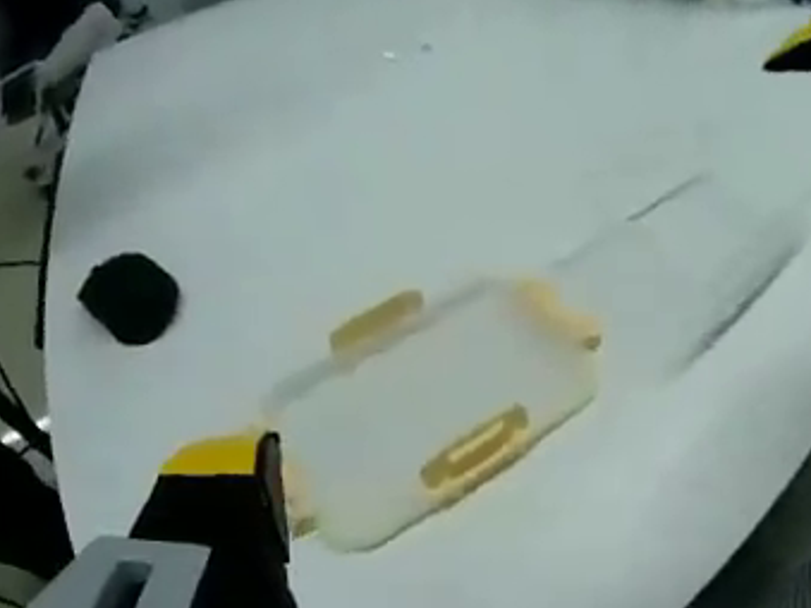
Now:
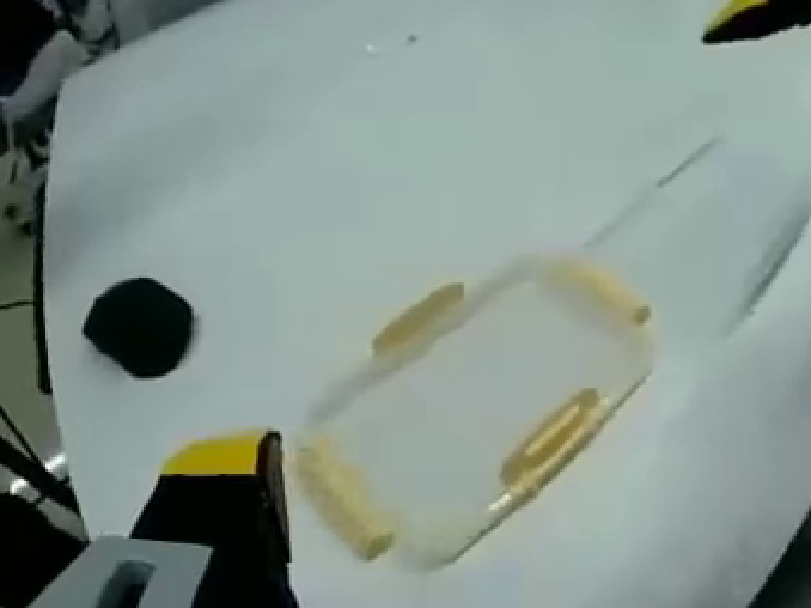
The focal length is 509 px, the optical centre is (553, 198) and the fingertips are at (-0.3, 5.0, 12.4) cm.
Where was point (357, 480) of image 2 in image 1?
[294, 464]
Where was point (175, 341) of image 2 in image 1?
[160, 314]
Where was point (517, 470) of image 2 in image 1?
[440, 474]
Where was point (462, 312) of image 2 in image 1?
[421, 320]
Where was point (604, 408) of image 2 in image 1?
[536, 429]
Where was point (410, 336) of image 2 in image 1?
[365, 336]
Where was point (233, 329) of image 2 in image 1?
[214, 308]
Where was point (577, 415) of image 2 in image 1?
[502, 431]
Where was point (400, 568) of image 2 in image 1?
[322, 549]
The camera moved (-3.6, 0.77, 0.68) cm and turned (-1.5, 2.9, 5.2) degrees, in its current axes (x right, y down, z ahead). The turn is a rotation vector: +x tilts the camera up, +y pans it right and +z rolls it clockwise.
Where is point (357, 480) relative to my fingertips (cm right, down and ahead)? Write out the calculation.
Same point in image 1: (294, 464)
Lens distortion: too large to triangulate
Depth ≈ 20.8 cm
Right of the camera ≈ -9.6 cm
Down from the camera ≈ 13.8 cm
Offset = (right, down, depth) - fingertips = (-9.6, 13.8, 20.8) - (-0.3, 5.0, 12.4) = (-9.3, 8.8, 8.4) cm
Between the fingers? no
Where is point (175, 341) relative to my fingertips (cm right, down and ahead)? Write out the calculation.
Same point in image 1: (160, 314)
Lens distortion: too large to triangulate
Depth ≈ 24.4 cm
Right of the camera ≈ -23.7 cm
Down from the camera ≈ 8.9 cm
Offset = (right, down, depth) - fingertips = (-23.7, 8.9, 24.4) - (-0.3, 5.0, 12.4) = (-23.4, 3.9, 12.0) cm
Between the fingers? no
